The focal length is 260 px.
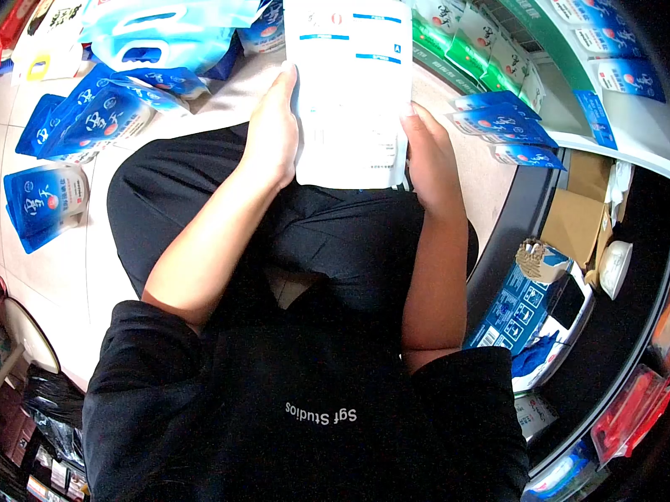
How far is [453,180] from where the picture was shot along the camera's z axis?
0.731 feet

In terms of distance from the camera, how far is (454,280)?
0.27 metres

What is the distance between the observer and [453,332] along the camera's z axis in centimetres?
29.1

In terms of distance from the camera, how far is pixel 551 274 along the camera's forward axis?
0.34 metres

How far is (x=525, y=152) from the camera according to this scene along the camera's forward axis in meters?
0.43

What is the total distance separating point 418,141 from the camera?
0.21 metres

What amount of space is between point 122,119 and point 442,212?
0.48 m

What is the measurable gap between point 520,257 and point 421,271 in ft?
1.03

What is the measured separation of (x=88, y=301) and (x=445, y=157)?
2.632 feet

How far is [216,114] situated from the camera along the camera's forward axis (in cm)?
38.1

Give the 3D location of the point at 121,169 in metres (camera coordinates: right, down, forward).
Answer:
(-0.247, -0.100, 0.213)

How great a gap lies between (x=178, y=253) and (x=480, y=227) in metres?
0.66

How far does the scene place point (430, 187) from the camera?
22.4cm

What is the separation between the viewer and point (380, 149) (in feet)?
0.73

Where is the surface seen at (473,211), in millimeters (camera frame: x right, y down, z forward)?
(352, -102, 580)

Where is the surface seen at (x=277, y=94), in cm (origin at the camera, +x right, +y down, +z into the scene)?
(-4.3, -12.5, 17.4)
